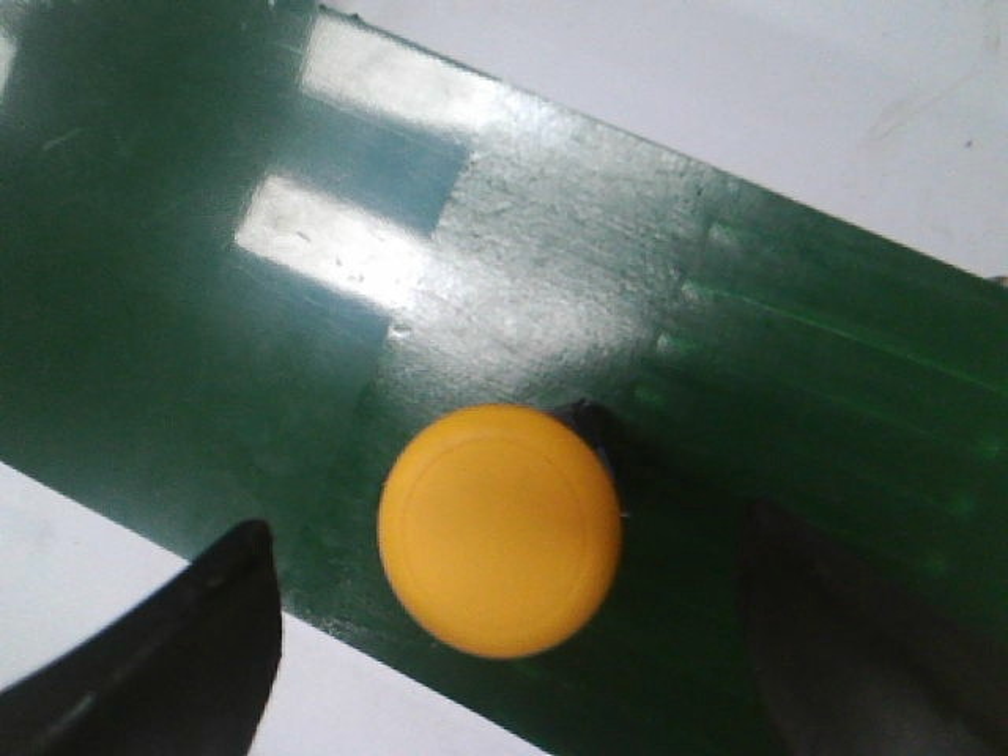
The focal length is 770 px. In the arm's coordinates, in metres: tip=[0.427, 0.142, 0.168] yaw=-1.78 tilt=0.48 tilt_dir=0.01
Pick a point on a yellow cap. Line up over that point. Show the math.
Yellow cap: pixel (500, 528)
Going straight down, the gripper lands at: (519, 572)
Gap right in the image ≈ -0.001 m
Gap up in the image ≈ 0.009 m
Image right, in the arm's axes = (cos(yaw), sin(yaw)) = (cos(-1.78), sin(-1.78)) = (-0.208, -0.978)
Image up, in the arm's axes = (-sin(yaw), cos(yaw)) = (0.978, -0.208)
Move = gap right × image right + gap up × image up = -0.001 × (-0.208, -0.978) + 0.009 × (0.978, -0.208) = (0.009, -0.001) m
Target = tip + move = (0.427, 0.142) + (0.009, -0.001) = (0.436, 0.141) m
Distance to move = √(0.009² + (-0.001)²) = 0.009 m
Already lined up (within 0.02 m)? 0.009 < 0.02, so yes
